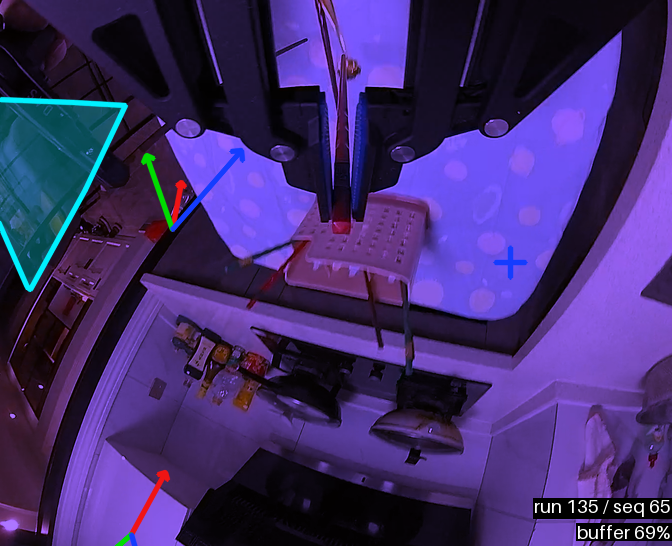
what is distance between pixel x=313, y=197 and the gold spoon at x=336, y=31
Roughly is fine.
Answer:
0.28 metres
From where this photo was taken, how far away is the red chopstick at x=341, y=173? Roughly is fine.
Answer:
0.12 metres
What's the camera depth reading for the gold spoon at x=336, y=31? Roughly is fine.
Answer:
0.27 metres
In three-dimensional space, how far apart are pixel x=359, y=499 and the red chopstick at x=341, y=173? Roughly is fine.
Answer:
1.15 metres
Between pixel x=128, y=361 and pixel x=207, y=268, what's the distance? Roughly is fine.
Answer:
0.54 metres
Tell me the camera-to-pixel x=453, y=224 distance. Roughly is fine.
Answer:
0.44 metres
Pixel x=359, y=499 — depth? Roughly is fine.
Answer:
0.88 metres
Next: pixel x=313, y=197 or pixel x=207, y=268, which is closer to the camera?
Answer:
pixel x=313, y=197
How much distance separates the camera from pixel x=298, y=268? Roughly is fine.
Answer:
0.47 metres
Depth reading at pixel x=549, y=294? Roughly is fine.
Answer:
0.47 metres
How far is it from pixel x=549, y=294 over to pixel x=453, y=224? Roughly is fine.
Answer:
0.25 metres
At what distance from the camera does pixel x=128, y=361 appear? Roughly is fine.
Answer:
1.00 metres
